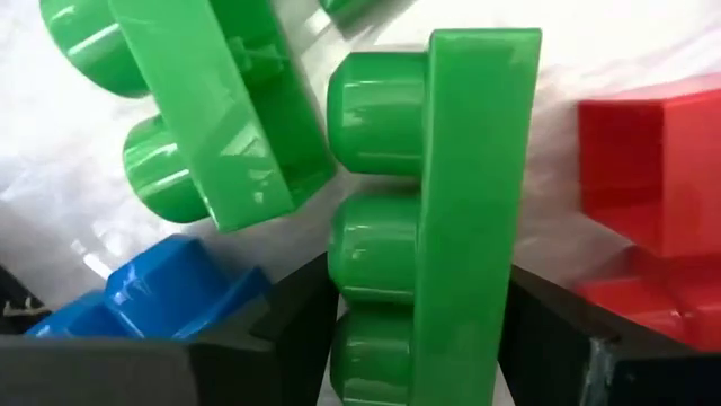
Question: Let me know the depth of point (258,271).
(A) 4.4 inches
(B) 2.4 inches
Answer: A

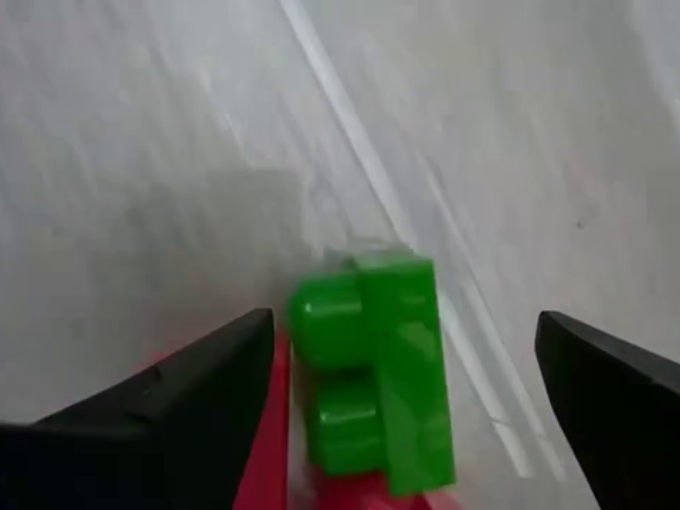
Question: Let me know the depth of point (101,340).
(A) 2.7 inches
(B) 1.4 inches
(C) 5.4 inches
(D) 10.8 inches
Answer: C

